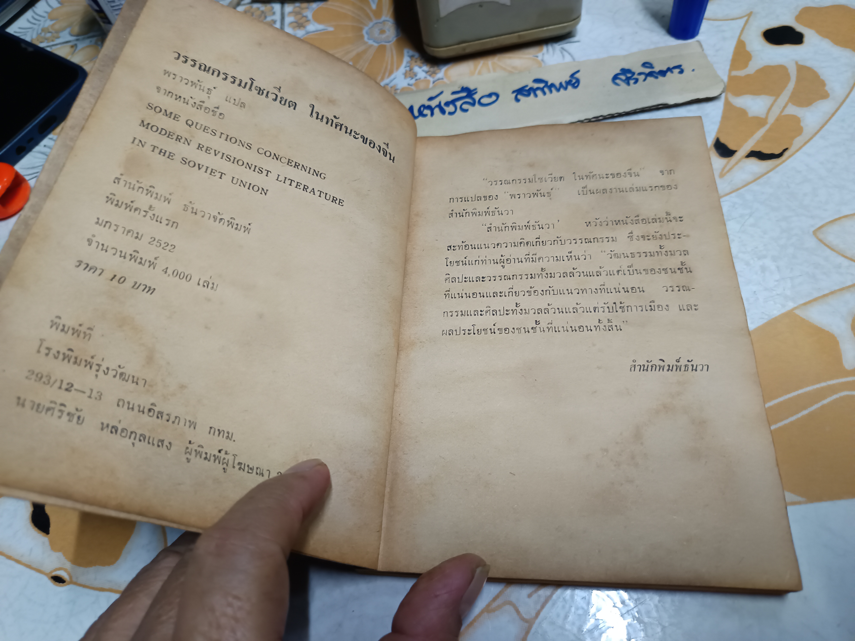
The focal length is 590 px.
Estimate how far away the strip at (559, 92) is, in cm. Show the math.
Opposite edges: (415, 116), (714, 68)
True span ~ 14.3 cm
Span in the image = sqrt((714 - 415)**2 + (116 - 68)**2) = 303 px
Depth = focal length * true span / span in the image = 590 * 14.3 / 303 = 27.8 cm
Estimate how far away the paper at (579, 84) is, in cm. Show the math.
Opposite edges: (413, 118), (713, 69)
True span ~ 14.3 cm
Span in the image = sqrt((713 - 413)**2 + (118 - 69)**2) = 304 px
Depth = focal length * true span / span in the image = 590 * 14.3 / 304 = 27.8 cm
